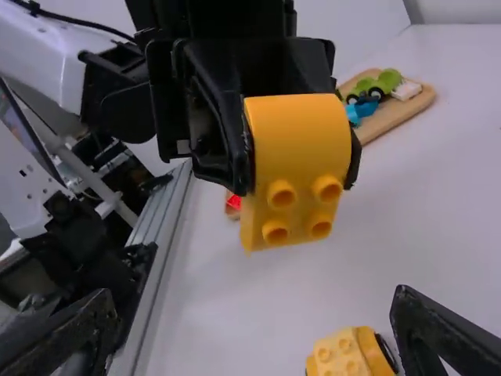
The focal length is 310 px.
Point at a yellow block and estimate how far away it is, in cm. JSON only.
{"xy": [301, 137], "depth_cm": 9.2}
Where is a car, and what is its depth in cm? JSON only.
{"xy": [378, 88], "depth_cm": 51.0}
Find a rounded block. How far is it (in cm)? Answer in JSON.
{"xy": [282, 196], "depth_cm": 9.8}
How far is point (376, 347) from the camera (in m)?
0.204
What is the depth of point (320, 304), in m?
0.294
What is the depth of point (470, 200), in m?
0.283
